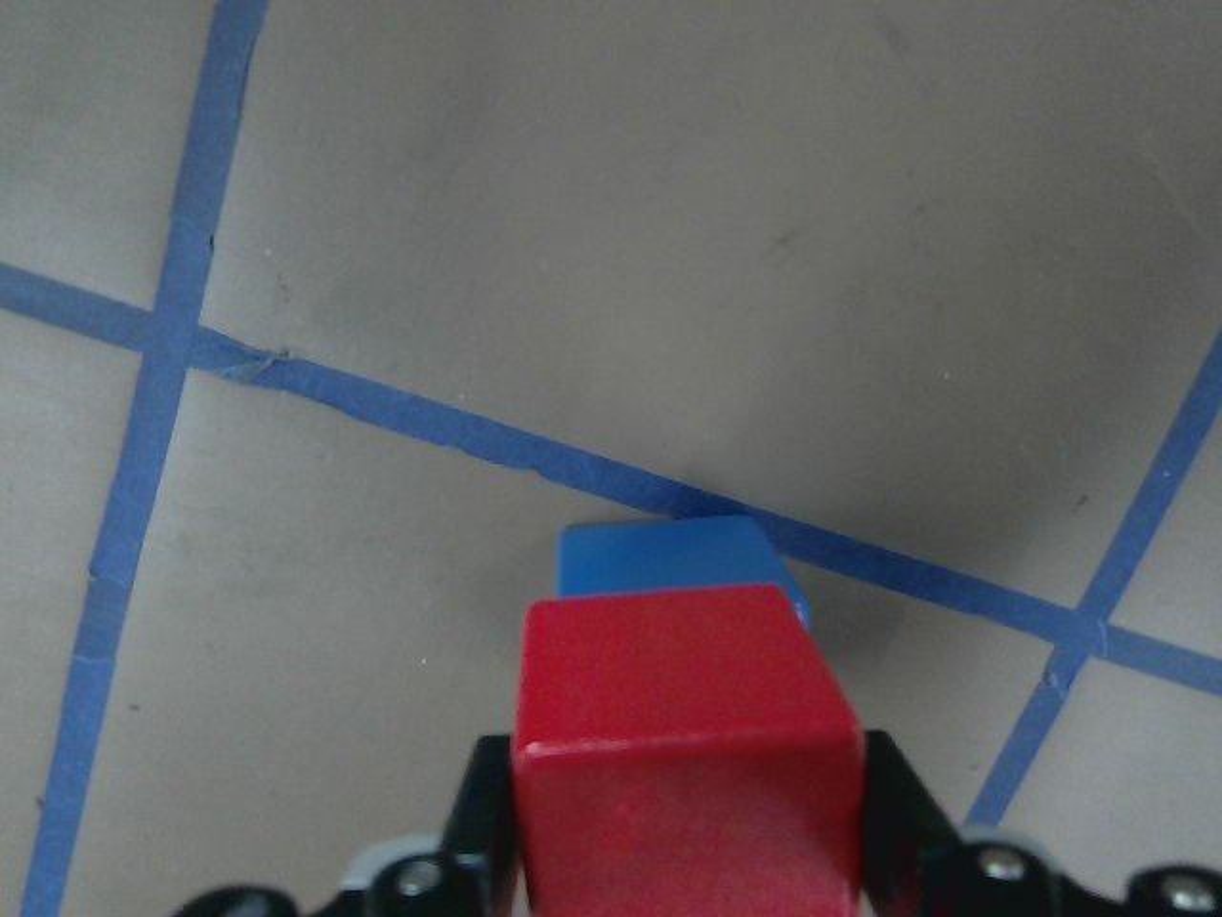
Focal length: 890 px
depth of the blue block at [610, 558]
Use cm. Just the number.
19.7

